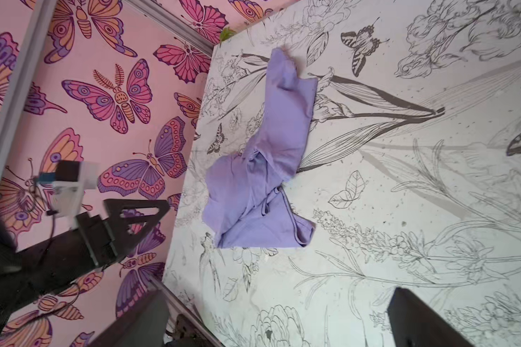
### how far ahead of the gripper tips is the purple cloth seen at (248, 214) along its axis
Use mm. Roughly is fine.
318 mm

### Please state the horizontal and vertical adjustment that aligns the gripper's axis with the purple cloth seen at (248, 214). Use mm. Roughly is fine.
59 mm to the left / 195 mm down

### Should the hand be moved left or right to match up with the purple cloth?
left

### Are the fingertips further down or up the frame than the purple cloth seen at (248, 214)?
down

